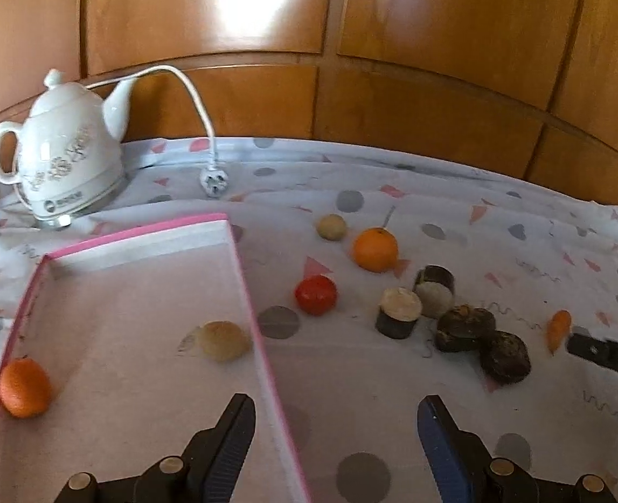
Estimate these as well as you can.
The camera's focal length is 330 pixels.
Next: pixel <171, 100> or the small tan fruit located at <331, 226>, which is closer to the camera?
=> small tan fruit located at <331, 226>
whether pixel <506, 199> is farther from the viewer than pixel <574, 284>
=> yep
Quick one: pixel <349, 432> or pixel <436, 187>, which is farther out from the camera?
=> pixel <436, 187>
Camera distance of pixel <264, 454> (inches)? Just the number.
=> 5.8
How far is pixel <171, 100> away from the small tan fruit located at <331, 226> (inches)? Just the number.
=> 13.3
